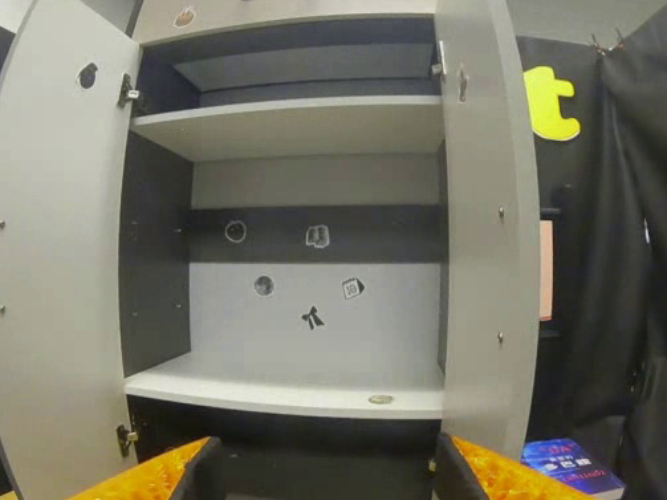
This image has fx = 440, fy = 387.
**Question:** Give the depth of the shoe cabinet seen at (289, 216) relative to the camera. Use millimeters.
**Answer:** 699 millimeters.

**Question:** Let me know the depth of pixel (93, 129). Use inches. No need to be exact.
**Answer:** 17 inches.

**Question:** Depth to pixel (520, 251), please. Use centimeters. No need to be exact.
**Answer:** 22 centimeters.

